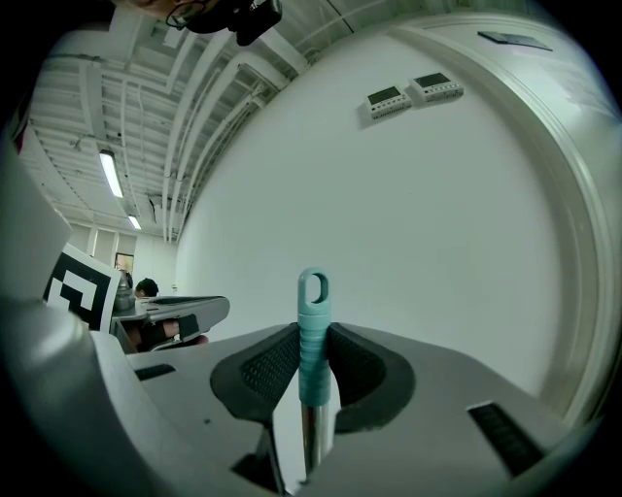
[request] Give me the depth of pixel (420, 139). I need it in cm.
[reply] Pixel (420, 139) sits about 17.7 centimeters away.
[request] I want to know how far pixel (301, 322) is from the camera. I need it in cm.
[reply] I'd say 9.8 centimeters.
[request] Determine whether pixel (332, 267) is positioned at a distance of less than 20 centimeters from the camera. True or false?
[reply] false
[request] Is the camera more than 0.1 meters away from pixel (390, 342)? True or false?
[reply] false
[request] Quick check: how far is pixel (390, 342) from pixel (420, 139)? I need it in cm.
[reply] My estimate is 29.0 centimeters.
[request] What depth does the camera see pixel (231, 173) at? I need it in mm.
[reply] Roughly 754 millimeters from the viewpoint.
